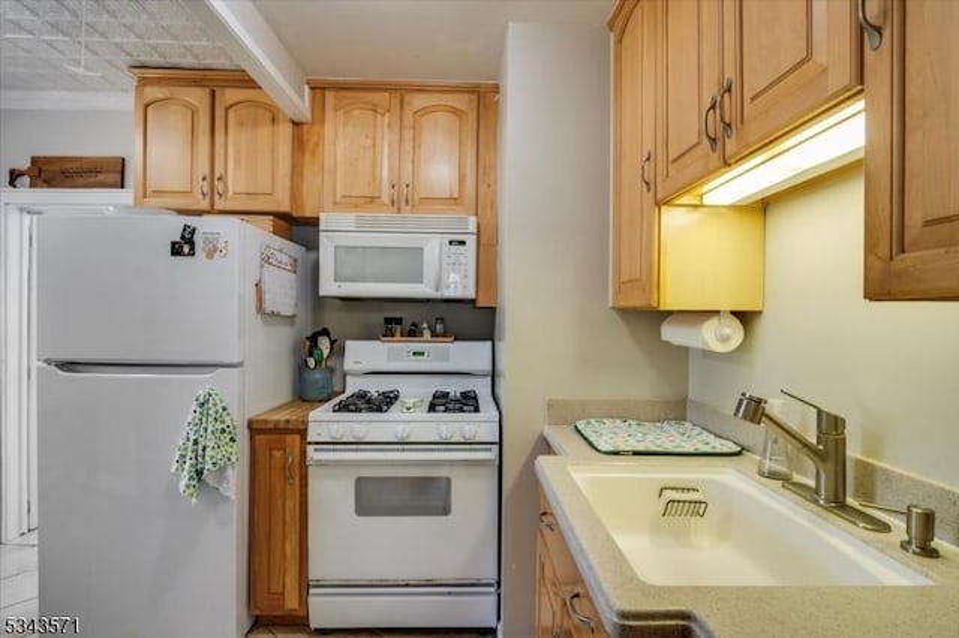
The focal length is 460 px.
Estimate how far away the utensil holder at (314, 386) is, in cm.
223.0
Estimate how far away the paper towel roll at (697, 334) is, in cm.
141.4
